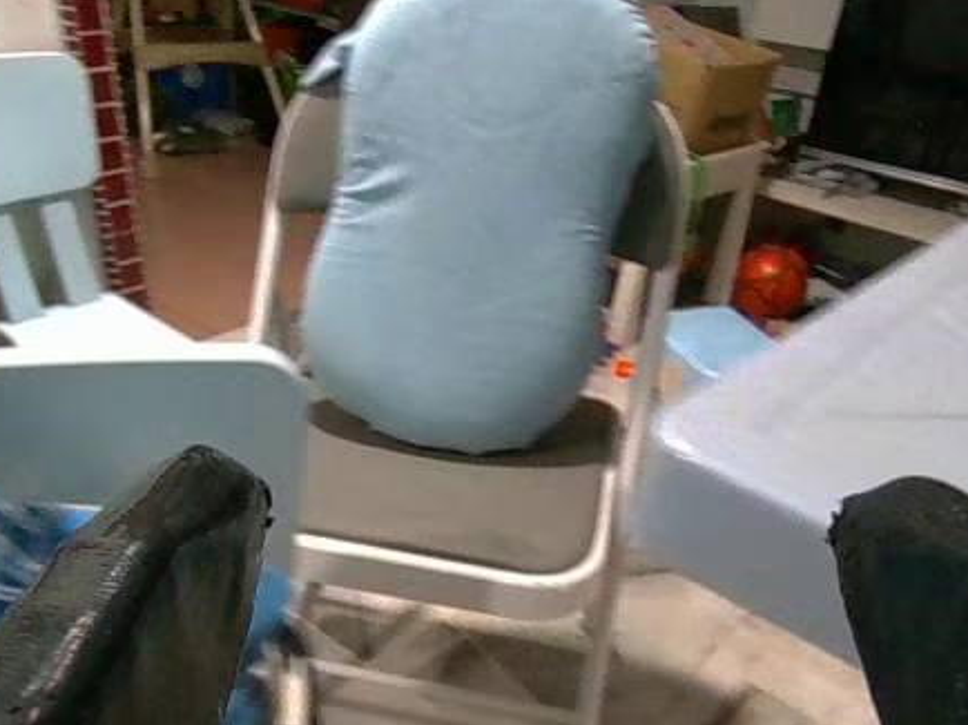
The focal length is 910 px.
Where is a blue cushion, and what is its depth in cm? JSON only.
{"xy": [476, 179], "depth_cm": 85.6}
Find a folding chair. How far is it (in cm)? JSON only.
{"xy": [489, 496], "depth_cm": 84.9}
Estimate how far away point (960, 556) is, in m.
0.080
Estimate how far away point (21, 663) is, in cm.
6.2
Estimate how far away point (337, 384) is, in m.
0.902
